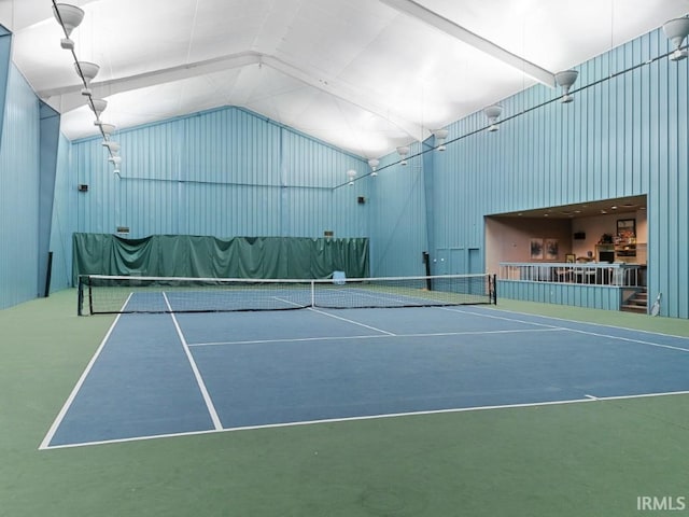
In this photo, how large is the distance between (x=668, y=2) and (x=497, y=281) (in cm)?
1082

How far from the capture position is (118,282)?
91.0 ft

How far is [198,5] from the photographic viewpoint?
15.1m

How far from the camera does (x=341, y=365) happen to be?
7.00 m

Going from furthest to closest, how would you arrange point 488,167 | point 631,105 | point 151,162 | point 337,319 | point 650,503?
1. point 151,162
2. point 488,167
3. point 631,105
4. point 337,319
5. point 650,503

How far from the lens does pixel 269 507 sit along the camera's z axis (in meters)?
2.98

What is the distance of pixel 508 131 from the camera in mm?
19891

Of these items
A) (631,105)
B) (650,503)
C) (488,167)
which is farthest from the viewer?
(488,167)

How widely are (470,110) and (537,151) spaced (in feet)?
13.4

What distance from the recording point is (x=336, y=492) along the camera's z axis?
3182mm

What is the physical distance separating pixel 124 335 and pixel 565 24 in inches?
527

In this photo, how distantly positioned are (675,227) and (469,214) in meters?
9.19

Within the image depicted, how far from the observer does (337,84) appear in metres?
22.4

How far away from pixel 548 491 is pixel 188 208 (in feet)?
88.3

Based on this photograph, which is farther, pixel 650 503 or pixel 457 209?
pixel 457 209

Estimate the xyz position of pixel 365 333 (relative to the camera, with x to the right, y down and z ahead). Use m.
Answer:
(0.39, 1.38, 10.16)

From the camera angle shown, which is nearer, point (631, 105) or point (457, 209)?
point (631, 105)

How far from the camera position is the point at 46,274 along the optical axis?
1944cm

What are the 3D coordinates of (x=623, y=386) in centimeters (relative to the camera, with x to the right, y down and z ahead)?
(301, 137, 591)

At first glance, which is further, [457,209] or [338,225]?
[338,225]

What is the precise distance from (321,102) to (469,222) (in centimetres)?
876

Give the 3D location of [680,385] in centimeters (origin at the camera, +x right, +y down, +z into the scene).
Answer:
(367, 138, 600)

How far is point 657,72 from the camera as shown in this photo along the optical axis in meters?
14.1
